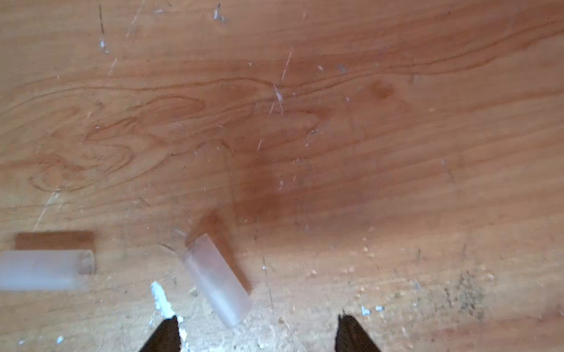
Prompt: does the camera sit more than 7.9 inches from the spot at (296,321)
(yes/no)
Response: No

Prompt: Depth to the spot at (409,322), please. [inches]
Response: Approximately 6 inches.

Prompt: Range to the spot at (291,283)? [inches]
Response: The camera is 6 inches from the spot at (291,283).

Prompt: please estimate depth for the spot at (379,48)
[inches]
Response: Its depth is about 5 inches.

